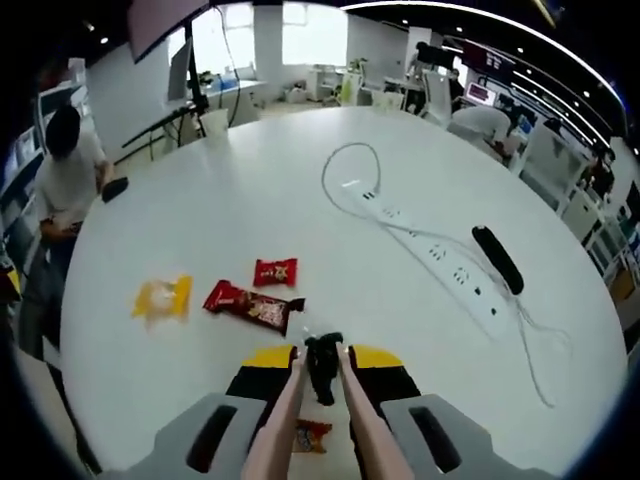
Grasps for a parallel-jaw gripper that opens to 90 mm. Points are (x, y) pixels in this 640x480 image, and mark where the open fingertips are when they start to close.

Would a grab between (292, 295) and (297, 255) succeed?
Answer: Yes

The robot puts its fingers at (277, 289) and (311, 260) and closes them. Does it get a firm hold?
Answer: No

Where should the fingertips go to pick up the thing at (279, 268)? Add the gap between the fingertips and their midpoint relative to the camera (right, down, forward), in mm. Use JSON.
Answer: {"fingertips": [[250, 266], [304, 281]], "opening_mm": 60, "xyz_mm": [-47, 26, 209]}

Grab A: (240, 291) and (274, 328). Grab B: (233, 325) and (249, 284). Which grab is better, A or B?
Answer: B

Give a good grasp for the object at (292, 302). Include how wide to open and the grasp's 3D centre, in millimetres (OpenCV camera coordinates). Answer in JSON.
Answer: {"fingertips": [[241, 330], [261, 287]], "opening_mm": 48, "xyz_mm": [-67, 56, 184]}

